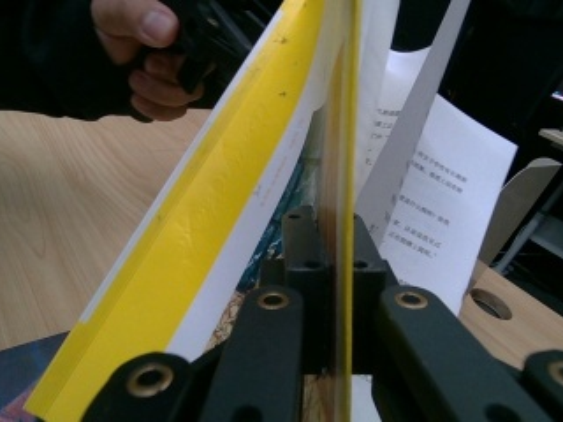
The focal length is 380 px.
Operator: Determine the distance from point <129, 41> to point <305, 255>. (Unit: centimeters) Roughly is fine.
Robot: 21 cm
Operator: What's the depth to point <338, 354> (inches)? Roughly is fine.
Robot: 3 in
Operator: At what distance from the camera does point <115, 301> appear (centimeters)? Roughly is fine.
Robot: 12 cm
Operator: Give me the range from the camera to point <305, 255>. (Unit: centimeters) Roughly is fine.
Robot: 8 cm
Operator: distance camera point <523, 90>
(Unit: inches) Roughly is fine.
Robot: 63 in
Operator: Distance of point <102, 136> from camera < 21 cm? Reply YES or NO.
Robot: NO
